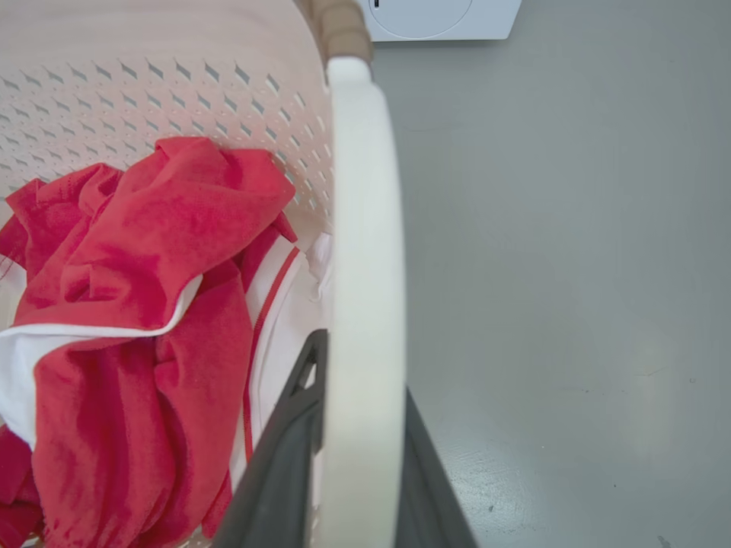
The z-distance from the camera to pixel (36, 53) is 116 mm.
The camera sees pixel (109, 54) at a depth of 117 mm.
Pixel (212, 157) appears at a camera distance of 141 mm.
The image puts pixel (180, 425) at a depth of 134 mm.
